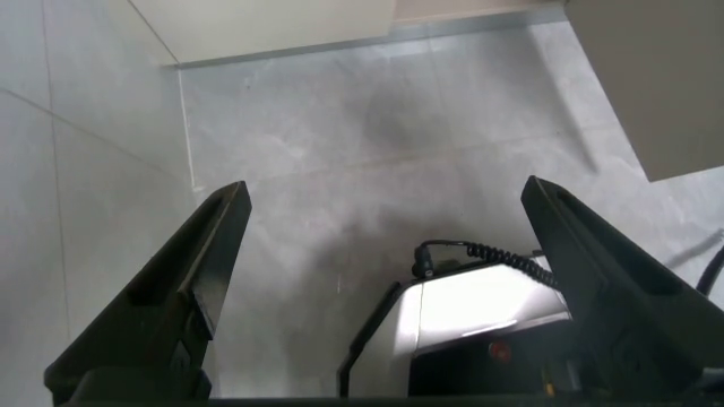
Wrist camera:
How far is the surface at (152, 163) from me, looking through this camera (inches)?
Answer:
It's roughly 23.3 in from the lens.
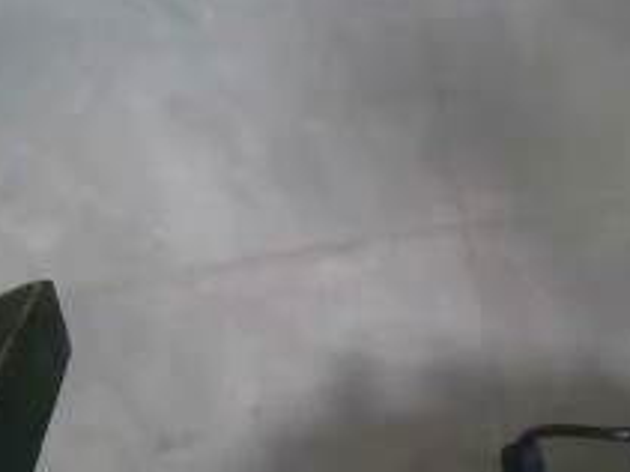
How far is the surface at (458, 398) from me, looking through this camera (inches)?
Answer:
It's roughly 29.9 in from the lens.
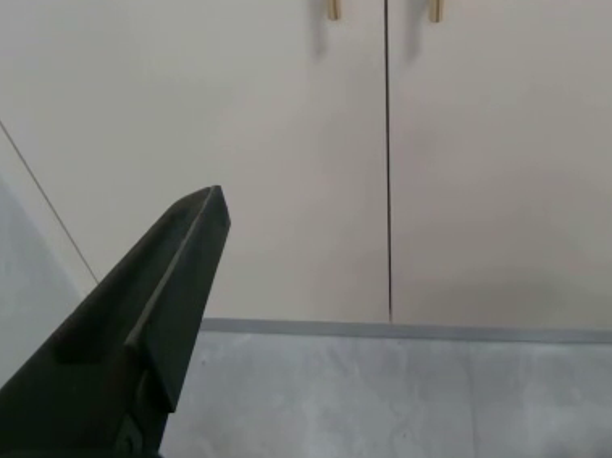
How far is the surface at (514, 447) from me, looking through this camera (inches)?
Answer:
It's roughly 26.8 in from the lens.
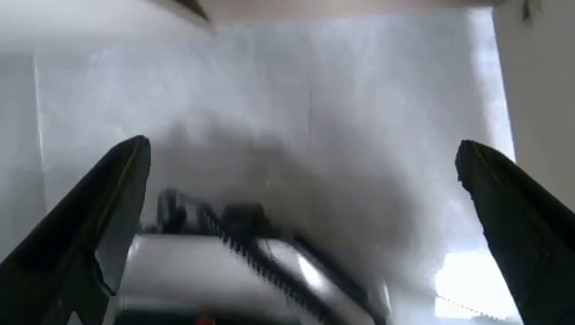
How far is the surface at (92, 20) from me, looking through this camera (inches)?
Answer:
It's roughly 16.5 in from the lens.
